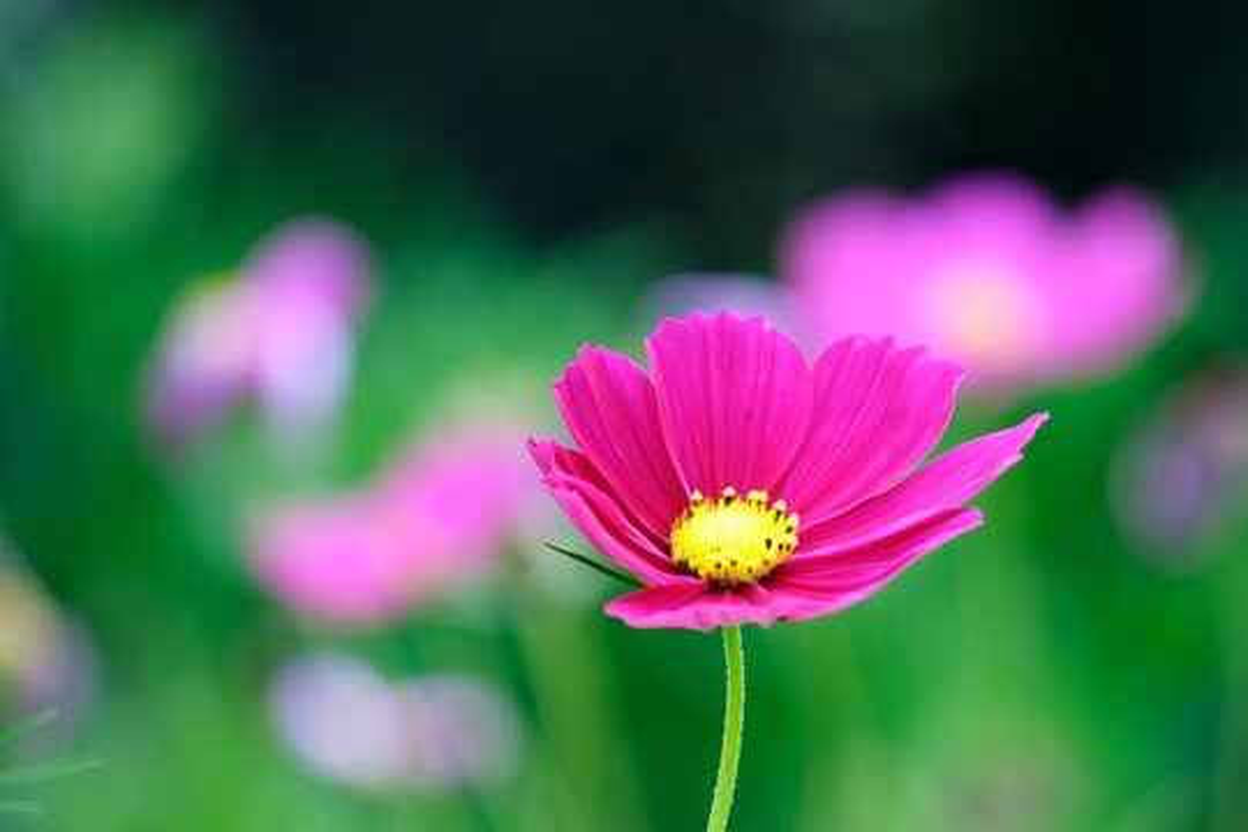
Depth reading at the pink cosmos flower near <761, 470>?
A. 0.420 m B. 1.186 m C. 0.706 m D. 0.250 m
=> A
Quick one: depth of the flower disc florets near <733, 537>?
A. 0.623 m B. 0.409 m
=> B
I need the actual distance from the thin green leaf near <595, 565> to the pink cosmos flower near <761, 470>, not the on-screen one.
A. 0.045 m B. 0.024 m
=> A
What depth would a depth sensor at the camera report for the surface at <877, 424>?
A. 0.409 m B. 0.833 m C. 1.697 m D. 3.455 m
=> A
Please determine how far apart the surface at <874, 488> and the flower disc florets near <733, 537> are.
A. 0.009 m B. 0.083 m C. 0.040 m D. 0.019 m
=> D
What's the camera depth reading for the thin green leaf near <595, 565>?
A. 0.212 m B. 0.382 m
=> B
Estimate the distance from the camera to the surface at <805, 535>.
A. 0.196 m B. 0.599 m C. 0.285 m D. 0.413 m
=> D
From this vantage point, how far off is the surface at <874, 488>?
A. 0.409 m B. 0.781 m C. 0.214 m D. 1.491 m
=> A
